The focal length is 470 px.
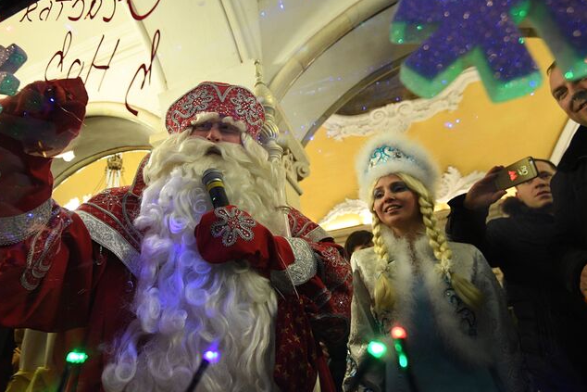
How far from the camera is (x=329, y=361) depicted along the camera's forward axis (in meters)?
1.11

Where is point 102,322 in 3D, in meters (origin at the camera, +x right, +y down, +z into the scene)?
(-0.42, 0.28, 1.00)

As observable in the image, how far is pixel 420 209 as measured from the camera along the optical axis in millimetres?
984

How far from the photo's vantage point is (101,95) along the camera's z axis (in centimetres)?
216

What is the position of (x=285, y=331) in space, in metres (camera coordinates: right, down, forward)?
(-0.02, 0.28, 0.98)

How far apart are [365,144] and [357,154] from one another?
0.03 m

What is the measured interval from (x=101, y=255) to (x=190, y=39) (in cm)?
102

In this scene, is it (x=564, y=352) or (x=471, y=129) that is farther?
(x=471, y=129)

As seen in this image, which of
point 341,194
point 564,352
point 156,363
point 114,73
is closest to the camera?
point 564,352

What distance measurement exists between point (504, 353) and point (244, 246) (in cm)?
50

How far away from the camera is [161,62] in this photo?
178 centimetres

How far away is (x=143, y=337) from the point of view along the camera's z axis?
3.28 ft

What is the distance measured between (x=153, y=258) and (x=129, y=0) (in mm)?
942

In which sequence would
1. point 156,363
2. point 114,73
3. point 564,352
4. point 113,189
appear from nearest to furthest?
point 564,352 < point 156,363 < point 113,189 < point 114,73

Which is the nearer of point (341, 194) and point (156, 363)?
point (156, 363)

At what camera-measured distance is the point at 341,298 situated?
43.2 inches

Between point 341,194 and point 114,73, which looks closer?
point 341,194

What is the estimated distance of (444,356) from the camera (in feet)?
2.59

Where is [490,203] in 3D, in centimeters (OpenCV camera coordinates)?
(39, 1, 95)

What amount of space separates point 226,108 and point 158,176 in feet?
0.95

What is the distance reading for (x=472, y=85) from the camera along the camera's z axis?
81 cm

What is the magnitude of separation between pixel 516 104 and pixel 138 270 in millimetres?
889

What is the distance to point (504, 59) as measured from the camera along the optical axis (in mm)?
728
